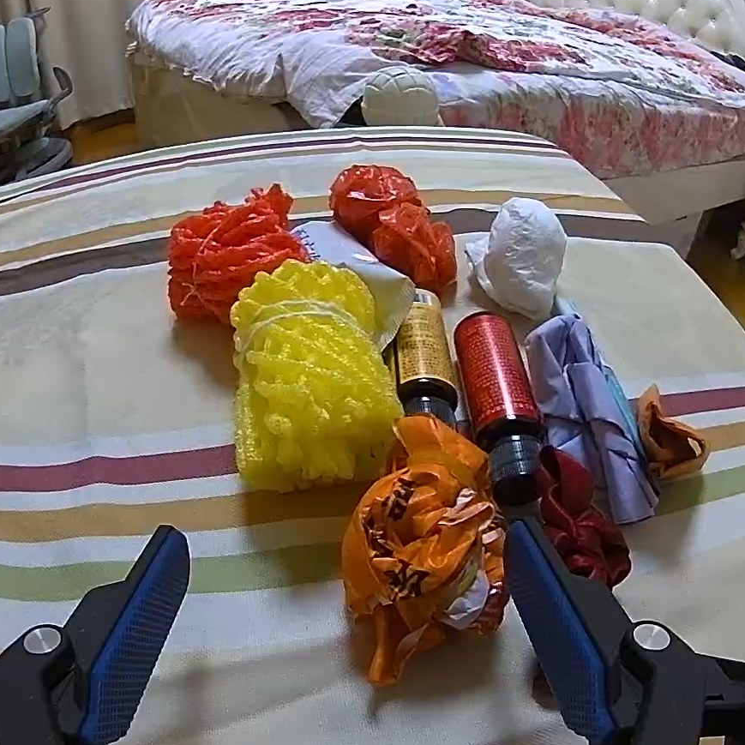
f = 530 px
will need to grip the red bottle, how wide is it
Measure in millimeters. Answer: 22
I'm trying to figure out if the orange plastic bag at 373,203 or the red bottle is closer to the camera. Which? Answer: red bottle
